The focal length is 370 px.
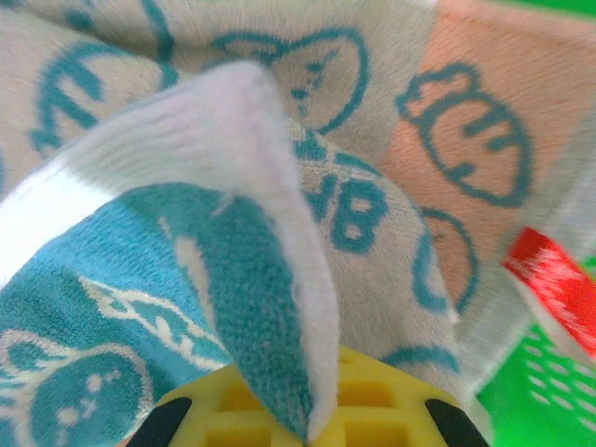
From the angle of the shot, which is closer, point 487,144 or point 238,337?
point 238,337

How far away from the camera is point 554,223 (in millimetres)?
124

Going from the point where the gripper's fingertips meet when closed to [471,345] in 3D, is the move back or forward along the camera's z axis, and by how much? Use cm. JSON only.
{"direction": "forward", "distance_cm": 4.5}

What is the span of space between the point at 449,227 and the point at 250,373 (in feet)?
0.360

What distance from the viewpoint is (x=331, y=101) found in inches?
5.98

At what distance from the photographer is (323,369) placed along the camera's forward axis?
2.61 inches

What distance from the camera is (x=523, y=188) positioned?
0.435ft

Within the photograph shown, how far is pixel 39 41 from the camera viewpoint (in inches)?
4.72

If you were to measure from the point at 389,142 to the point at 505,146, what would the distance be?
44 millimetres

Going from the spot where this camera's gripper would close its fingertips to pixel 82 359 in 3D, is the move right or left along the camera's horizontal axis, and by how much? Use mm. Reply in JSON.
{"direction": "left", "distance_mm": 75}

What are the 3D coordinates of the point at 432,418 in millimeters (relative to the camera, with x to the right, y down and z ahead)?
(21, 31, 57)

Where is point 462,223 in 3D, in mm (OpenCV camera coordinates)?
(64, 0, 146)

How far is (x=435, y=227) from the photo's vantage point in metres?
0.151

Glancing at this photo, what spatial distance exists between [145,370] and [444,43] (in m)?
0.161

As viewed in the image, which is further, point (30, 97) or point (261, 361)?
point (30, 97)

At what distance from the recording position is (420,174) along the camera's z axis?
15.2cm

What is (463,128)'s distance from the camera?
0.462ft

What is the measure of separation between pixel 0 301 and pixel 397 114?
0.155m

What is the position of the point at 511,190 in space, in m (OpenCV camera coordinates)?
(0.078, -0.012, 0.135)

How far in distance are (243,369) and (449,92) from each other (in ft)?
0.417

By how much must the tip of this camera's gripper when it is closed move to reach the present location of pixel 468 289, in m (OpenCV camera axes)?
(0.065, -0.009, 0.052)

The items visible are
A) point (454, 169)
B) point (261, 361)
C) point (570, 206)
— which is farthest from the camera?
point (454, 169)

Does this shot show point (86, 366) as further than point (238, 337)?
Yes

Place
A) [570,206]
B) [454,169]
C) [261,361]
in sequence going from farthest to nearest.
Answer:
[454,169]
[570,206]
[261,361]

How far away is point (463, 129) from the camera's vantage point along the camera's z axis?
0.141 m

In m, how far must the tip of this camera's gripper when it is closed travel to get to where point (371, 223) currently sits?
0.048

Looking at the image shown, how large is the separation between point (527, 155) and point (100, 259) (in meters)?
0.146
